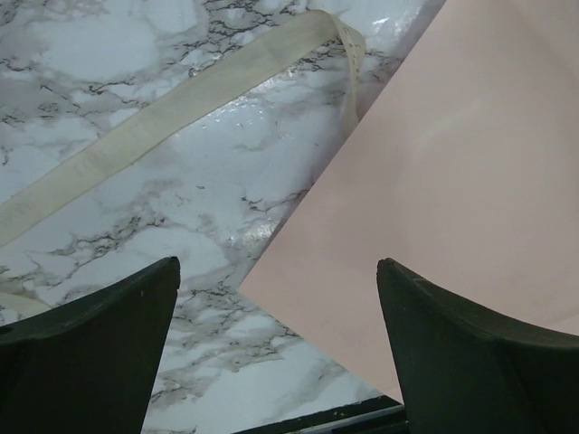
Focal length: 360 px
Query: Okay, how far behind the surface at (x=422, y=414) does the surface at (x=119, y=155) sit?
Result: Roughly 155 mm.
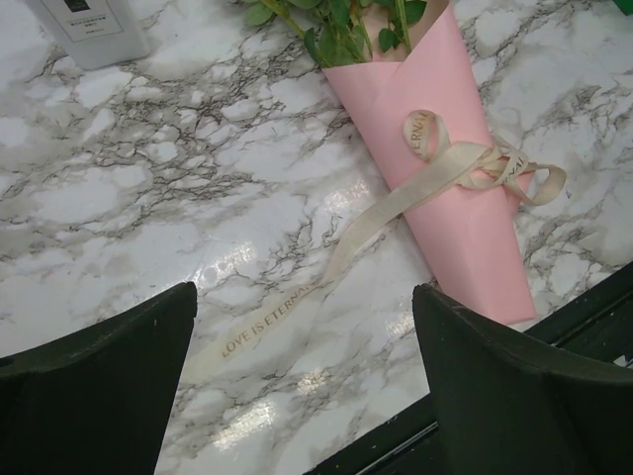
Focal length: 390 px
Query: Okay, how far behind the surface at (x=149, y=377) does the surface at (x=267, y=373) sit?
Result: Roughly 283 mm.
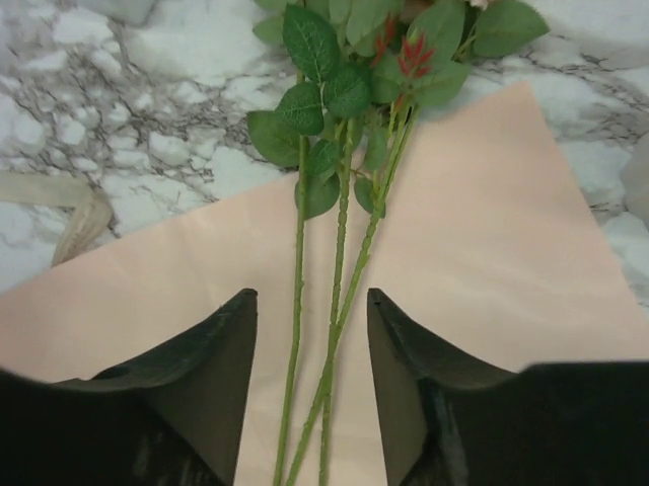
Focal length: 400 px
Query: Okay, how far behind the surface at (x=164, y=382) does the surface at (x=613, y=293) sit?
Result: Roughly 191 mm.
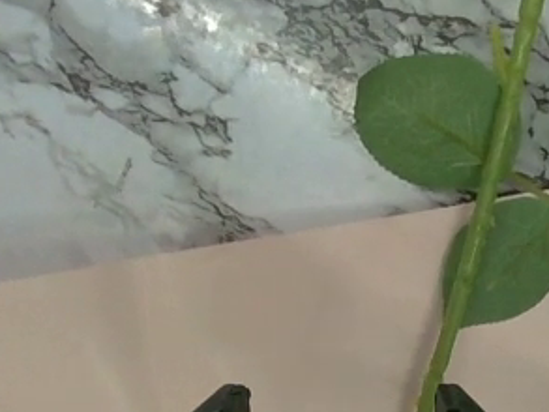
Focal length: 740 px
Query: Okay, how far behind the surface at (x=355, y=238) does the surface at (x=66, y=386) sit?
Result: Roughly 32 mm.
